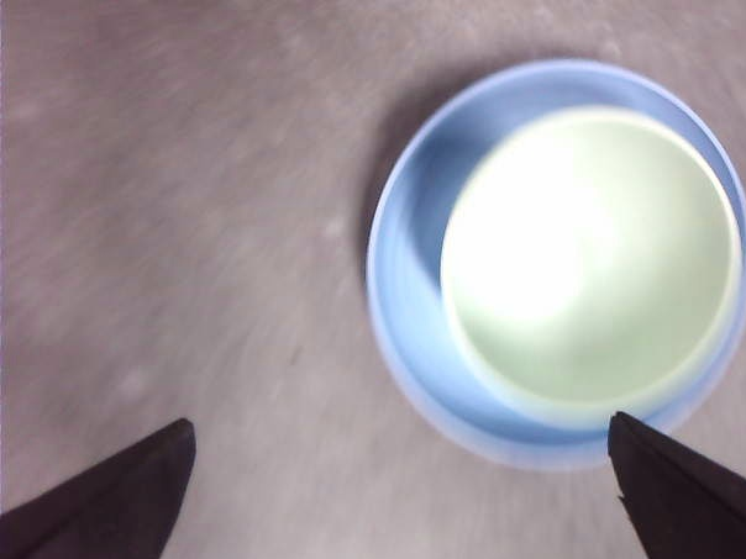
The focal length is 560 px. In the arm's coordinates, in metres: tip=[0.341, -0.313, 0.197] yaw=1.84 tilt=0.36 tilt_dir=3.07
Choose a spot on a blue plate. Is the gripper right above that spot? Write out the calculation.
Blue plate: at (424, 358)
Going straight down, the gripper lands at: (365, 348)
Gap right in the picture ≈ 0.029 m
Gap up in the picture ≈ -0.005 m
Picture right, in the arm's axes = (cos(yaw), sin(yaw)) = (cos(1.84), sin(1.84)) = (-0.266, 0.964)
Picture up, in the arm's axes = (-sin(yaw), cos(yaw)) = (-0.964, -0.266)
Move = gap right × picture right + gap up × picture up = 0.029 × (-0.266, 0.964) + (-0.005) × (-0.964, -0.266) = (-0.003, 0.029) m
Target = tip + move = (0.341, -0.313) + (-0.003, 0.029) = (0.338, -0.284) m
Distance to move = √((-0.003)² + 0.029²) = 0.029 m
Lined up (within 0.02 m)? 0.029 ≥ 0.02, so no
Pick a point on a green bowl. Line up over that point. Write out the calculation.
Green bowl: at (590, 247)
Going straight down, the gripper lands at: (365, 348)
Gap right in the picture ≈ 0.119 m
Gap up in the picture ≈ 0.052 m
Picture right, in the arm's axes = (cos(yaw), sin(yaw)) = (cos(1.84), sin(1.84)) = (-0.266, 0.964)
Picture up, in the arm's axes = (-sin(yaw), cos(yaw)) = (-0.964, -0.266)
Move = gap right × picture right + gap up × picture up = 0.119 × (-0.266, 0.964) + 0.052 × (-0.964, -0.266) = (-0.082, 0.101) m
Target = tip + move = (0.341, -0.313) + (-0.082, 0.101) = (0.259, -0.212) m
Distance to move = √((-0.082)² + 0.101²) = 0.130 m
Lined up before moving (within 0.02 m)? 0.130 ≥ 0.02, so no
